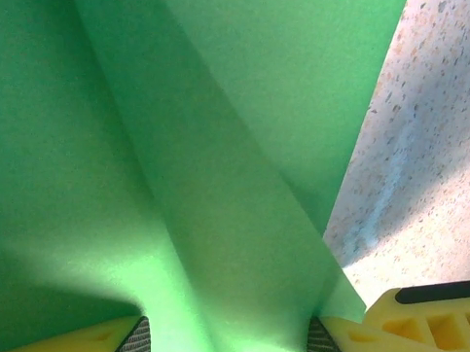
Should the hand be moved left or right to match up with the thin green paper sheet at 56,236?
Left
